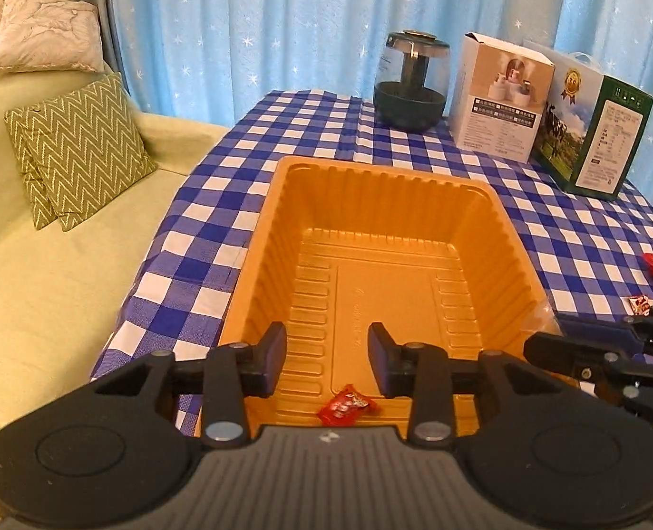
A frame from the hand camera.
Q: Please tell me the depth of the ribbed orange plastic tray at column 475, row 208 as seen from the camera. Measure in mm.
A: 325 millimeters
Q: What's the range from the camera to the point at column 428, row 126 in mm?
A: 550 millimeters
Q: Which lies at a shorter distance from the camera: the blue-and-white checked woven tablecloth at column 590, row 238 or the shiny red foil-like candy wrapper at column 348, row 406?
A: the shiny red foil-like candy wrapper
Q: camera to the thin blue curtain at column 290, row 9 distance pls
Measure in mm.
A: 738 millimeters
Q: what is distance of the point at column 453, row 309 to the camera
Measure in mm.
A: 293 millimeters
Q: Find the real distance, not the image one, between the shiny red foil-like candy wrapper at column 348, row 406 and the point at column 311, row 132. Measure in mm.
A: 424 millimeters
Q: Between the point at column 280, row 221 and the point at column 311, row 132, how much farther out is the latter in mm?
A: 242 millimeters
